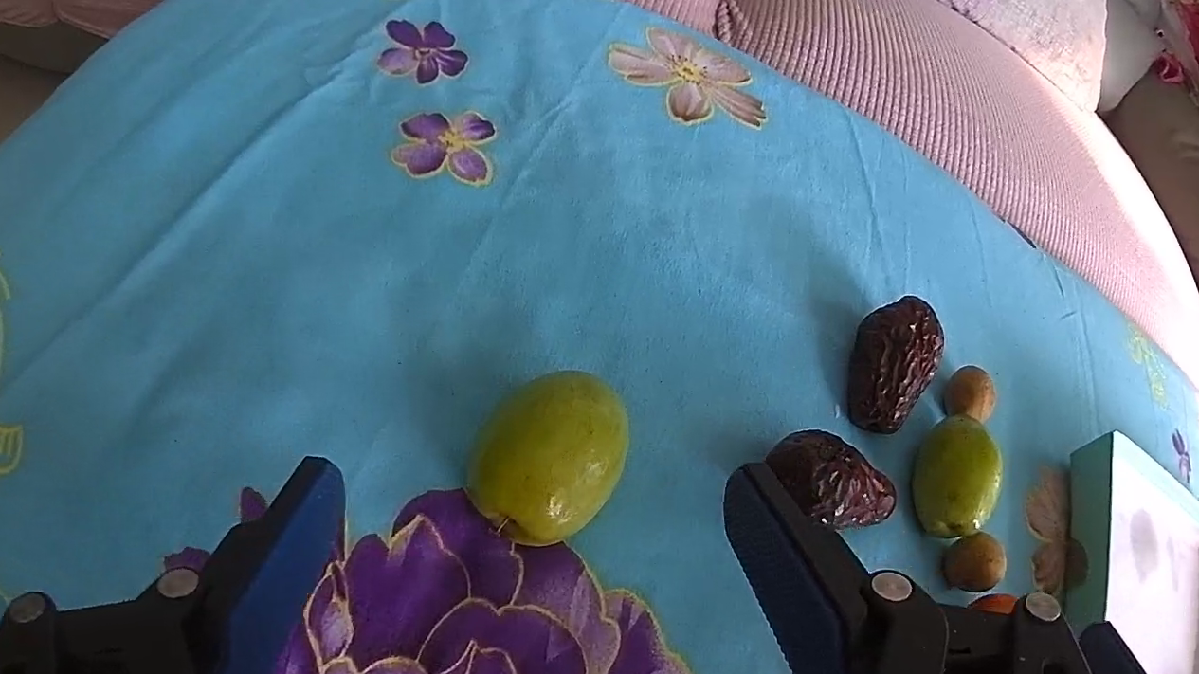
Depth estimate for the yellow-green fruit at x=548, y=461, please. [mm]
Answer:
The camera is 140 mm from the yellow-green fruit at x=548, y=461.
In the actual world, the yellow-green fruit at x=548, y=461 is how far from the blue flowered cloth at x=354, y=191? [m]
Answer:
Somewhere around 0.122 m.
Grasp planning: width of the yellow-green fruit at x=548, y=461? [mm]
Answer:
38 mm
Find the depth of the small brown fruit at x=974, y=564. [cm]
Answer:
15.3 cm, roughly.
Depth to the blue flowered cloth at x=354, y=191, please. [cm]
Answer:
About 20.2 cm from the camera.
